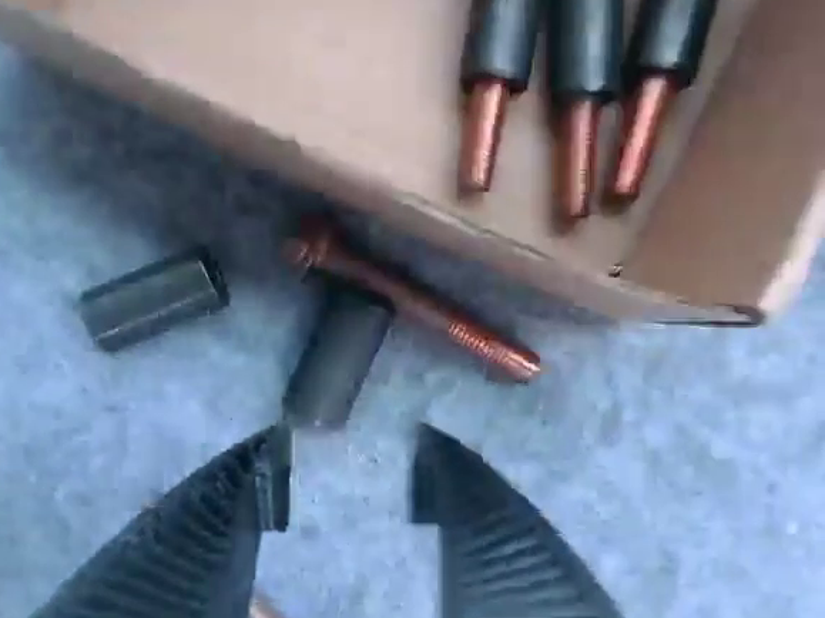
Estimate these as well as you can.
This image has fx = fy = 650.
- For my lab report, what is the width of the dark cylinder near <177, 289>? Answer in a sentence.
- The true width of the dark cylinder near <177, 289> is 0.7 in.
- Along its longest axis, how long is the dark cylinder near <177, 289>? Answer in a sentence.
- Along its longest axis, the dark cylinder near <177, 289> measures 1.5 in.
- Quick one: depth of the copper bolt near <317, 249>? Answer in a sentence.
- From where the picture was taken, the copper bolt near <317, 249> is about 6.9 in away.
